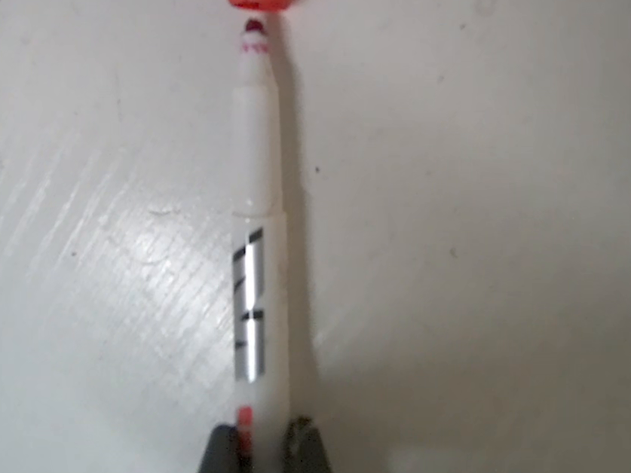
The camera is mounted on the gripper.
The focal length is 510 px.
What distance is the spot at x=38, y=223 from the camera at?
Estimated at 3.9 inches.
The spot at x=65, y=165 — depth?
About 3.8 inches from the camera.
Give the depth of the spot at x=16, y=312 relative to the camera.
About 4.1 inches from the camera.
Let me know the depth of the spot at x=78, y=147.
Around 3.8 inches.
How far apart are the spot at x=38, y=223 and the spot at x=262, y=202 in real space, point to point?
Somewhere around 2.0 inches.
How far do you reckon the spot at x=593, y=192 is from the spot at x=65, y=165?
Around 3.7 inches, point to point.
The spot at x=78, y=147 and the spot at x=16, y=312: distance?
The distance is about 1.5 inches.
